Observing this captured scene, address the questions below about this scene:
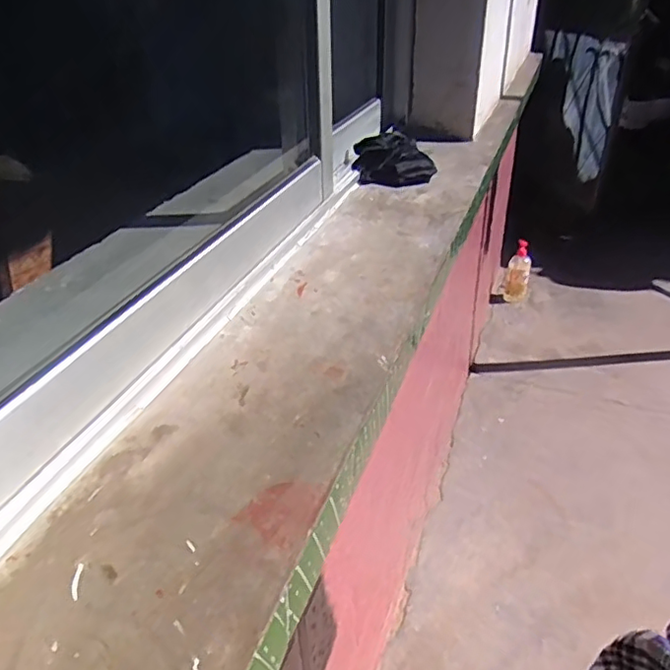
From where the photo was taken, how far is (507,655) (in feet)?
4.28

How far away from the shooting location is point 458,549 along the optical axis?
1.55m

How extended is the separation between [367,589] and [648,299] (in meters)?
1.78

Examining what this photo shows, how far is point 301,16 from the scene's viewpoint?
78.2cm

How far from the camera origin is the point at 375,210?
997 millimetres

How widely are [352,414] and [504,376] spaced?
5.449ft

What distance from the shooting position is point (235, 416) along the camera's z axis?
55.8 cm

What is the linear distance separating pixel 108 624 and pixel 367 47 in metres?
1.20

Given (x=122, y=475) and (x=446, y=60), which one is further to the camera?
(x=446, y=60)

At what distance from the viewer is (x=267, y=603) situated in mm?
405

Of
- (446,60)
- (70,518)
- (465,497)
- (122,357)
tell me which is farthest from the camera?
(465,497)

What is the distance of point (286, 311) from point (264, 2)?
1.395ft

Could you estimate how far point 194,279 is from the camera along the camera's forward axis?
2.134 feet

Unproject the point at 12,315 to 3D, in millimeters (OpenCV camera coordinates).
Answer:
(-376, -22, 698)

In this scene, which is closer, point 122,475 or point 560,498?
point 122,475

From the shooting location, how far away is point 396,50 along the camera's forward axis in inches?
49.61

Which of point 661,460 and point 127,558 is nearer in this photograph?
point 127,558

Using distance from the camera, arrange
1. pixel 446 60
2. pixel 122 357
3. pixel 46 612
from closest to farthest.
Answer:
pixel 46 612 → pixel 122 357 → pixel 446 60

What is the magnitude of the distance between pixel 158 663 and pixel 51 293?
51.3 centimetres

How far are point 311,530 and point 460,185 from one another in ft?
2.67

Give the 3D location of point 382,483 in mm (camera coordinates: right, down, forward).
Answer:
(131, 408, 1647)

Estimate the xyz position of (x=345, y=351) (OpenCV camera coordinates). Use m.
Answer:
(0.011, 0.018, 0.651)

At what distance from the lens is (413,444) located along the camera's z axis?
1747 mm
